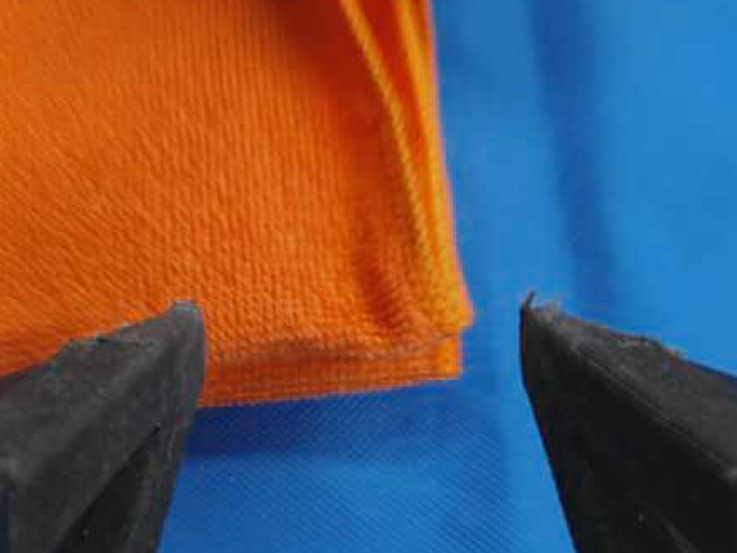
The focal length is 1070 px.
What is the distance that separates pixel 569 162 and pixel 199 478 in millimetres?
107

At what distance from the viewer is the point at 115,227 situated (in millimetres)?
220

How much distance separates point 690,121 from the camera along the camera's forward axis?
9.71 inches

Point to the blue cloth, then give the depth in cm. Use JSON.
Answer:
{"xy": [641, 96], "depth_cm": 24.7}

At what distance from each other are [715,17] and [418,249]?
0.096 m

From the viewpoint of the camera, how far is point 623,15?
0.252m

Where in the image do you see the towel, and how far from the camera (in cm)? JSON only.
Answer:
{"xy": [101, 130], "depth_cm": 22.8}

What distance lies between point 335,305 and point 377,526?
4.7 cm

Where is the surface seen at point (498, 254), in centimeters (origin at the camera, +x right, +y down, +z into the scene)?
(2.8, -0.5, 23.6)

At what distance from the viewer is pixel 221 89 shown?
23.0 cm

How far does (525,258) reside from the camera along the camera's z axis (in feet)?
0.774

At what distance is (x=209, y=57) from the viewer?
0.233 m

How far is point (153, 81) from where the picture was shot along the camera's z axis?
23.1 cm

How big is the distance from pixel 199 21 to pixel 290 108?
2.9 cm

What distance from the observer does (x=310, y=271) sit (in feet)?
0.716

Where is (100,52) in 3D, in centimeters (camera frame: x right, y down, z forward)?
(-5.9, -4.9, 23.4)
